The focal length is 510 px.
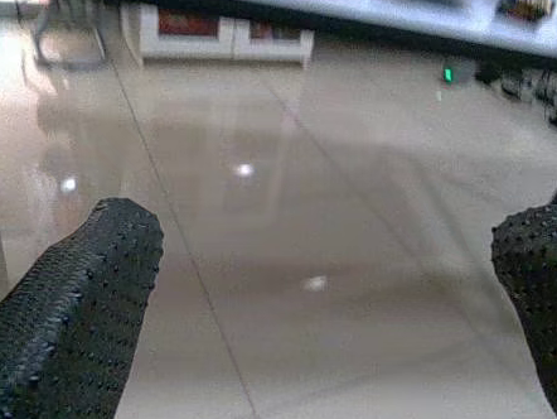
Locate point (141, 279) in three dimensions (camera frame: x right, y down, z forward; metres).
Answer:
(-0.025, 0.013, 0.097)

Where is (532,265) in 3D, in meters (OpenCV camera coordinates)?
(0.045, 0.010, 0.090)

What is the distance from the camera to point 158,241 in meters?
0.106

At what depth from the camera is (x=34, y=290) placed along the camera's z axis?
0.070m

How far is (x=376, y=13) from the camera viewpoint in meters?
0.453

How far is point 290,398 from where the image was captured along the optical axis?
0.899 meters

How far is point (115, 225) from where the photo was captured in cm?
8.8

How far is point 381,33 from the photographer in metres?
0.449

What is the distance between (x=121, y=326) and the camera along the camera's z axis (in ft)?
0.279

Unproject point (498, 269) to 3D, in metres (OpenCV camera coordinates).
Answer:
(0.044, 0.012, 0.101)

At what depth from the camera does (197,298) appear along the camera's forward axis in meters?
1.028

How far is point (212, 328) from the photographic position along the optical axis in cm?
97.9

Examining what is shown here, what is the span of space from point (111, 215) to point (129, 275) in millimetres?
11

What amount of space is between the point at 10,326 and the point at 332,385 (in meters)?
0.924
